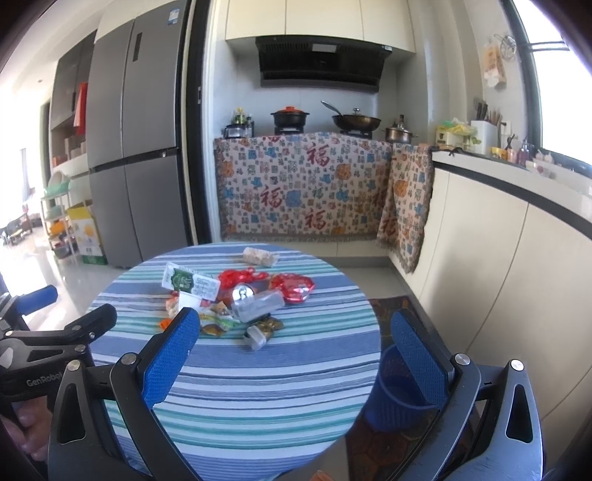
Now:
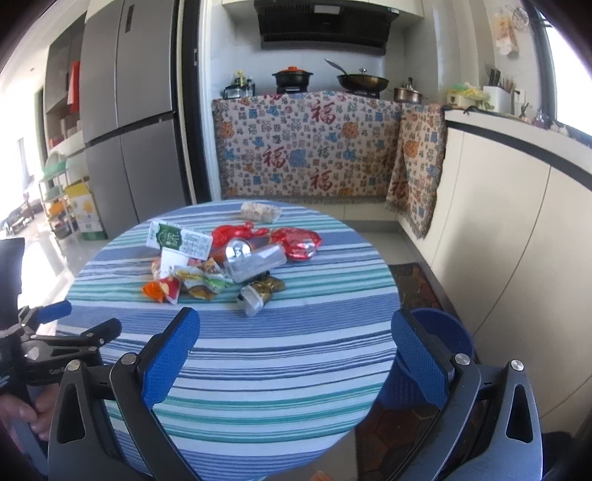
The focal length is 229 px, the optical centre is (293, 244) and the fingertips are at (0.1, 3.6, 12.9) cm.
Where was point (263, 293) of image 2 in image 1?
[265, 332]
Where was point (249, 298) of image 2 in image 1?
[255, 336]
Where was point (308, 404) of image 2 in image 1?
[304, 419]
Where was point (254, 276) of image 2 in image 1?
[257, 317]
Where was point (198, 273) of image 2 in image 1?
[211, 314]
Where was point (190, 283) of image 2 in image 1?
[204, 322]
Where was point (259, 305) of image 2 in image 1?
[262, 342]
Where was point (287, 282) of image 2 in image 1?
[285, 322]
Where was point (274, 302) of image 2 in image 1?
[274, 339]
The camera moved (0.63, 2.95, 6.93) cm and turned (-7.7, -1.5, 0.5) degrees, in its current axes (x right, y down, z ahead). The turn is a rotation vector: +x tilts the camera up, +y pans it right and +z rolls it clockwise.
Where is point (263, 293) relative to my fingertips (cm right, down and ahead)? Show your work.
Match in image 1: (265, 332)
Lens distortion: too large to triangulate
Depth by eye ≈ 30.9 cm
Right of the camera ≈ -4.2 cm
Down from the camera ≈ 6.8 cm
Offset = (right, down, depth) - fingertips = (-4.2, 6.8, 30.9) - (0.1, 3.6, 12.9) = (-4.3, 3.2, 18.0) cm
Between the fingers? no
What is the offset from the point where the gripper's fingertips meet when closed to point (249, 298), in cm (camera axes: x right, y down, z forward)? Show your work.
Match in image 1: (255, 336)
Lens distortion: too large to triangulate
Depth by eye ≈ 30.0 cm
Right of the camera ≈ -5.9 cm
Down from the camera ≈ 7.3 cm
Offset = (right, down, depth) - fingertips = (-5.9, 7.3, 30.0) - (0.1, 3.6, 12.9) = (-6.0, 3.7, 17.1) cm
Between the fingers? no
